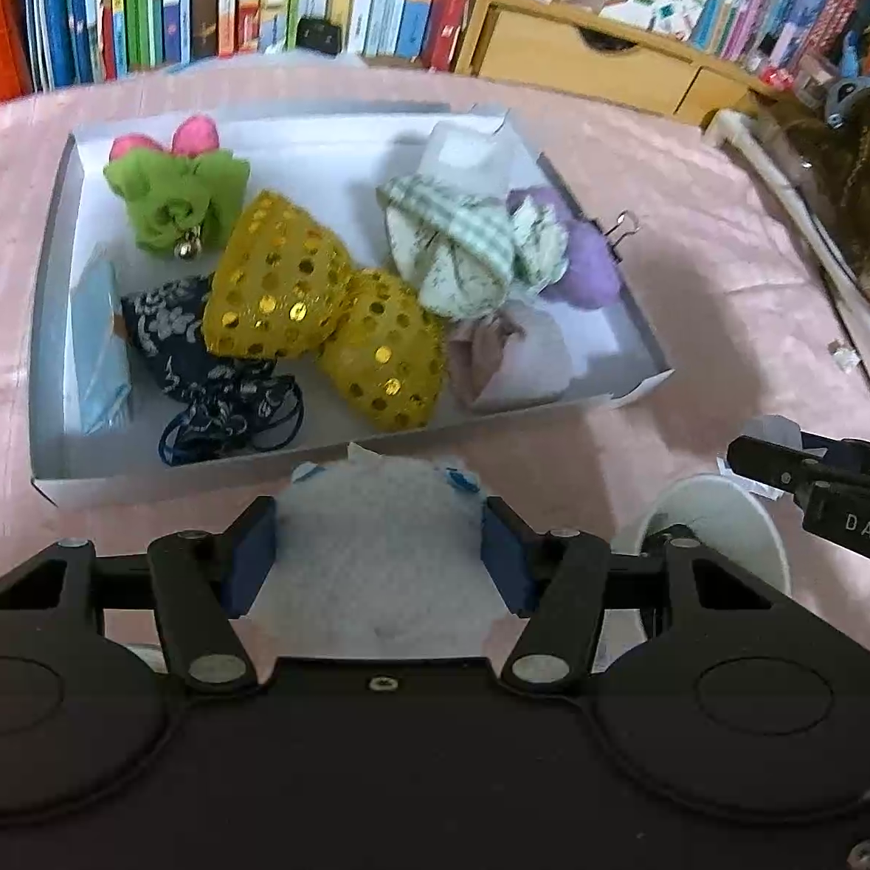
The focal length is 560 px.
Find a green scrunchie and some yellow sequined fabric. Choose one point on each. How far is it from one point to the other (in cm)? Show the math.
Green scrunchie: pixel (170, 195), depth ≈ 23.4 cm
Yellow sequined fabric: pixel (281, 278), depth ≈ 20.5 cm
Gap across the image ≈ 7.6 cm
Depth gap = 23.4 − 20.5 = 2.9 cm
Total distance = √(gap across the image² + depth gap²) = √(7.6² + 2.9²) = 8.1 cm
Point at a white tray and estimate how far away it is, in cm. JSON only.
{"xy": [326, 155], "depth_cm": 33.1}
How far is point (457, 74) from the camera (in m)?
0.43
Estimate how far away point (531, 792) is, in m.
0.04
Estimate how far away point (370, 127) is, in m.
0.33
